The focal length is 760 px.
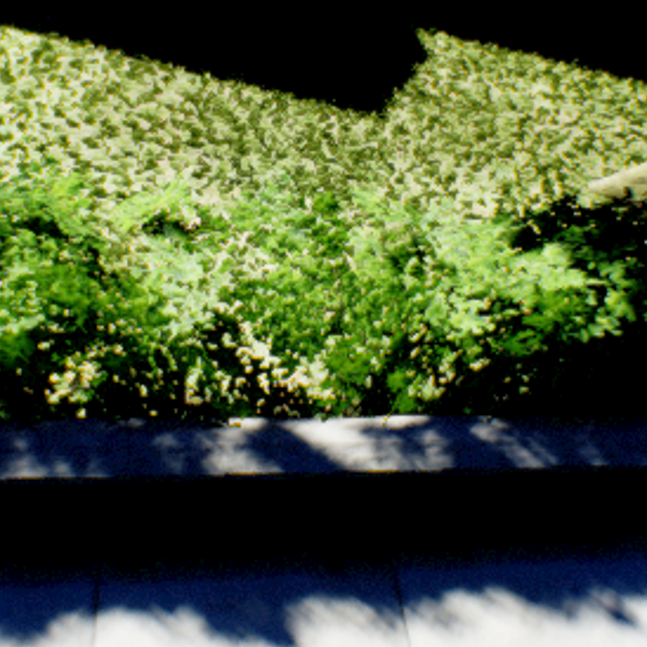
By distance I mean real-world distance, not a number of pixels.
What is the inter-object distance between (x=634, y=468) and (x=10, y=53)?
7.35 m

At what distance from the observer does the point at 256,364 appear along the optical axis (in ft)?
14.2

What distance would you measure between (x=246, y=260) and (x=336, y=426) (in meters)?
2.35

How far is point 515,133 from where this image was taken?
8.86m

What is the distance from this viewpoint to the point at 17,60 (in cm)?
781

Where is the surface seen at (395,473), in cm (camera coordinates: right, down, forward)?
(41, 83, 475)

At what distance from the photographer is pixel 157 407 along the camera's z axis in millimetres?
4472

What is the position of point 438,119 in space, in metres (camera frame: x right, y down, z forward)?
(1.35, -2.48, 8.79)

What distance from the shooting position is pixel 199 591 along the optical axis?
4714mm

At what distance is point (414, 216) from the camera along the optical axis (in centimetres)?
484

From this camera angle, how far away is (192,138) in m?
7.58

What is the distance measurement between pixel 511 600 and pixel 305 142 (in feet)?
15.6

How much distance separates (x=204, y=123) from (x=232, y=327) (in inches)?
165

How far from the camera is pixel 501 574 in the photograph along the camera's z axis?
5208 millimetres

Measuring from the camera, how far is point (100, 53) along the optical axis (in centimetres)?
835

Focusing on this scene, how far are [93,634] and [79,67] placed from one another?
596 centimetres

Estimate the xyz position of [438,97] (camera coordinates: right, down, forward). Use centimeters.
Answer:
(138, -279, 893)
